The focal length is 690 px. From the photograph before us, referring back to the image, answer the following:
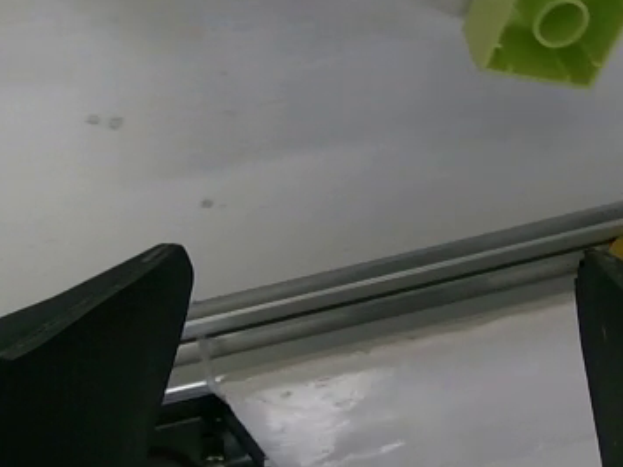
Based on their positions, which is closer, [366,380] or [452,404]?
[366,380]

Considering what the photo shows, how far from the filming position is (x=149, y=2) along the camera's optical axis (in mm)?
165

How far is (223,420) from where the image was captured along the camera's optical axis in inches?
12.17

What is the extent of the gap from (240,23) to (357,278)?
11.0cm

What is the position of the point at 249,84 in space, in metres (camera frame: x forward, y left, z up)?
(0.184, 0.016, 0.040)

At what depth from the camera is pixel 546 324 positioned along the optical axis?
0.27 meters

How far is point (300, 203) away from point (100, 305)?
0.360 feet

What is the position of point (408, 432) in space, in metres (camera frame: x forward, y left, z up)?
(0.335, -0.047, -0.096)

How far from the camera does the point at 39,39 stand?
0.559 ft

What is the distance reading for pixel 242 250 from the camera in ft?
0.77

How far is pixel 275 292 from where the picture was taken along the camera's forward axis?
252mm

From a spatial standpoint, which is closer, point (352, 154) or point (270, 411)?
point (352, 154)

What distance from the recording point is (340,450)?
341mm

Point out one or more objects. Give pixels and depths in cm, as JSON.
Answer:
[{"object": "metal rail", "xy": [539, 242], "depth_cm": 24.4}]

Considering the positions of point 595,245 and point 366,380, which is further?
point 366,380

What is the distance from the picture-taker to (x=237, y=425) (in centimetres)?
30.9

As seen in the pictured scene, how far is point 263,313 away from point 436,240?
0.231 ft

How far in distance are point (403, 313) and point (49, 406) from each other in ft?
0.60
